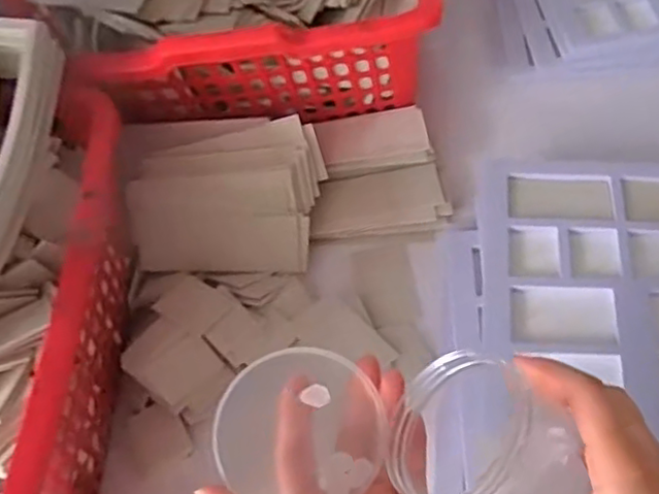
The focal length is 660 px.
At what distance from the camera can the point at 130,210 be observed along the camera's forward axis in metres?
0.65

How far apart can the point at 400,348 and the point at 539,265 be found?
14.6 centimetres

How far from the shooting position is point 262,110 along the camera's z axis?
2.248 ft

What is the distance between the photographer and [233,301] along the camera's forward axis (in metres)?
0.61

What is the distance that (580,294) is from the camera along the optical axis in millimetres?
547

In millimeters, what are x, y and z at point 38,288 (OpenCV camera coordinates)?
(-202, 33, 542)

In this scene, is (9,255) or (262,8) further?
(262,8)

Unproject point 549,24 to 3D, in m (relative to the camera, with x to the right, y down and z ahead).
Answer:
(0.265, -0.266, 0.768)

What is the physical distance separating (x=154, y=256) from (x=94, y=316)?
0.10 meters

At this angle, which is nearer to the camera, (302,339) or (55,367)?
(55,367)

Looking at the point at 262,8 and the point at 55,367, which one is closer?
the point at 55,367

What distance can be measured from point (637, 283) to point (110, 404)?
461 mm

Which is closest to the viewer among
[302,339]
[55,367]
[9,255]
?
[55,367]

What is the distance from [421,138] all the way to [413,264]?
13.4cm

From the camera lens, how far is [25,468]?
1.392ft

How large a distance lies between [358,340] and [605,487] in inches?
13.24

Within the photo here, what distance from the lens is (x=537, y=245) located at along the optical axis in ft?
1.90

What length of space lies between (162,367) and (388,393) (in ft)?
0.96

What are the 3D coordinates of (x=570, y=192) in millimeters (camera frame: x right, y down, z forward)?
(234, -53, 608)

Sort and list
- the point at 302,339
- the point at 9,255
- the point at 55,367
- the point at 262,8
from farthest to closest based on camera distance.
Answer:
the point at 262,8, the point at 302,339, the point at 9,255, the point at 55,367

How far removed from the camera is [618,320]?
0.52 m

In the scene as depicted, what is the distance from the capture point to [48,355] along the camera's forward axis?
46.5 centimetres

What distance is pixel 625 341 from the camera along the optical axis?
1.673 feet
